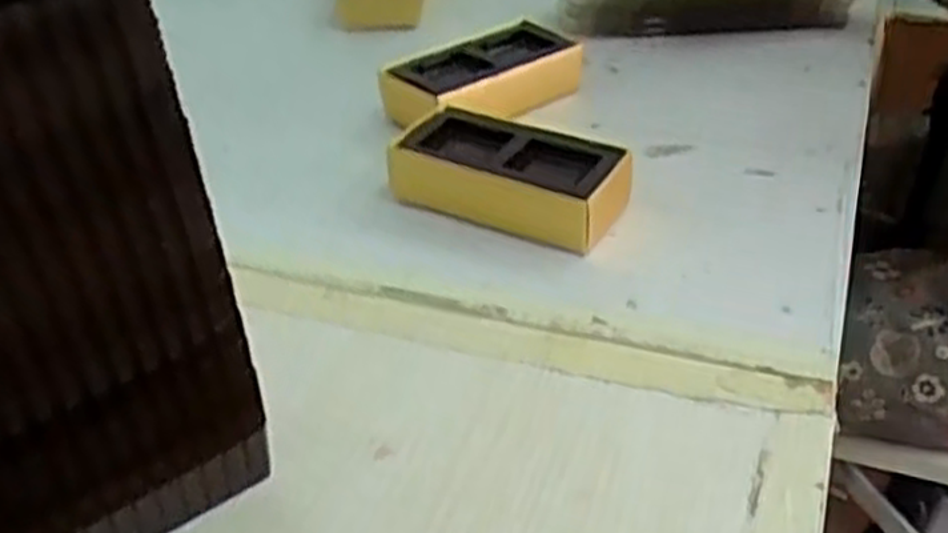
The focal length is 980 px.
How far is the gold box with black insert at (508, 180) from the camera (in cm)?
50.9
